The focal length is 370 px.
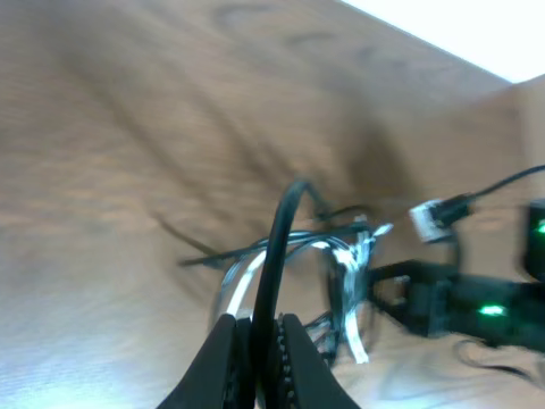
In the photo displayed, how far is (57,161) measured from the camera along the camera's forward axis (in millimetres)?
306

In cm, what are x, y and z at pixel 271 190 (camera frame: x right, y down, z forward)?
(-0.1, -1.7, 43.3)

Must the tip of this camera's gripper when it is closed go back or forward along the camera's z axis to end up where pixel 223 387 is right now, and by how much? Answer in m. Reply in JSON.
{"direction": "back", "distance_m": 0.033}

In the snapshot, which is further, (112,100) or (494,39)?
(494,39)

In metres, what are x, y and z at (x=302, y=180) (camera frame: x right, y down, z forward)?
(0.037, -0.030, 0.457)

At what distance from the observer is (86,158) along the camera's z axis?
12.62 inches

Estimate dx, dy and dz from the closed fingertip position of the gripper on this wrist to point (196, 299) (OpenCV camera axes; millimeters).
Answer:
(-70, 59, 265)

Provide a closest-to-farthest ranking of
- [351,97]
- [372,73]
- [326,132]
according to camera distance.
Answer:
[326,132], [351,97], [372,73]

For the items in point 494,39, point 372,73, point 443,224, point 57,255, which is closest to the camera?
point 57,255

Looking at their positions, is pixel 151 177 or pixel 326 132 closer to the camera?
pixel 151 177

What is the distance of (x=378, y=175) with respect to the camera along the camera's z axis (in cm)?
54.9

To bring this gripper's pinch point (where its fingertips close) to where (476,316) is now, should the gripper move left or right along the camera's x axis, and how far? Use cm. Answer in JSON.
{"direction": "right", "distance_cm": 17.4}

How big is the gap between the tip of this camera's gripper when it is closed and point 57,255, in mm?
266

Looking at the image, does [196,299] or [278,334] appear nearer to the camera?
[278,334]

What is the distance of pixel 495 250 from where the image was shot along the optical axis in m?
0.717

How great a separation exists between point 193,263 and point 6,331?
160 mm

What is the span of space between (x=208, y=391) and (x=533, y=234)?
302mm

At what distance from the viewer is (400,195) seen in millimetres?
572

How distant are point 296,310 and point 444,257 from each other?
1.051ft

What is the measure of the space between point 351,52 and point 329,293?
355 mm

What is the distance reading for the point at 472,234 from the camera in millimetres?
678

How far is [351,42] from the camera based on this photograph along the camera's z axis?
56.0 centimetres

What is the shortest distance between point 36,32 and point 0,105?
0.075 m

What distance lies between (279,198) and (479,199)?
474mm

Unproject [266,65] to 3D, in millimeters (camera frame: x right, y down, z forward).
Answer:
(-8, -172, 456)

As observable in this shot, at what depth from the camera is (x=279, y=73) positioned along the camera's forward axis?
467mm

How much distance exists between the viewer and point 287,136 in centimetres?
45.9
